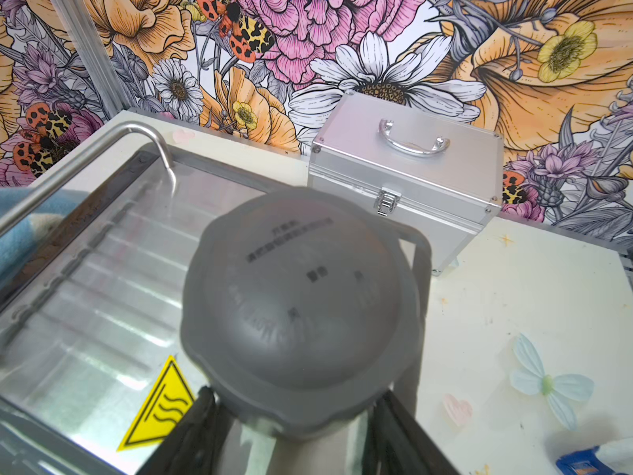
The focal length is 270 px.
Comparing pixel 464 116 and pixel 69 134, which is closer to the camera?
pixel 464 116

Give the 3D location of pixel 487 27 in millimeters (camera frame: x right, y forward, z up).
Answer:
(240, 411, 277)

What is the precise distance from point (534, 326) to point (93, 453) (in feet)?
1.816

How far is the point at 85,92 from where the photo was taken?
57.8 centimetres

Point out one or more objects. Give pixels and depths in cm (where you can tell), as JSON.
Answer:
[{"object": "grey dome cap", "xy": [302, 313]}, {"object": "yellow warning sticker", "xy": [157, 406], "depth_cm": 9.8}, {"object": "ribbed top tray", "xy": [108, 287], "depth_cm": 12.2}]

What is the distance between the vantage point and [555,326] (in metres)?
0.447

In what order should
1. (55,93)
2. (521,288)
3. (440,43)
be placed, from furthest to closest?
(55,93)
(521,288)
(440,43)

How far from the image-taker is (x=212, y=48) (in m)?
0.518

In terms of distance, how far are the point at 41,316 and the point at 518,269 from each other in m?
0.619

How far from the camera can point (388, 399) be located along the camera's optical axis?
0.085 metres

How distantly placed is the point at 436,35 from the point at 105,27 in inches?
25.44

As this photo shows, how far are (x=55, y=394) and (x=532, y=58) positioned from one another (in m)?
0.606

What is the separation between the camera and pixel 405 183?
1.233ft

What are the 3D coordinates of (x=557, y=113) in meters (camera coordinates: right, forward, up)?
(0.377, 0.459, 0.182)

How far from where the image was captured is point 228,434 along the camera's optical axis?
0.303ft

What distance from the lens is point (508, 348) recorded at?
1.363ft

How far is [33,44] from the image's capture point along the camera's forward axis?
0.473 meters

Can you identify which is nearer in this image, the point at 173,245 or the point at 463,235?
the point at 173,245
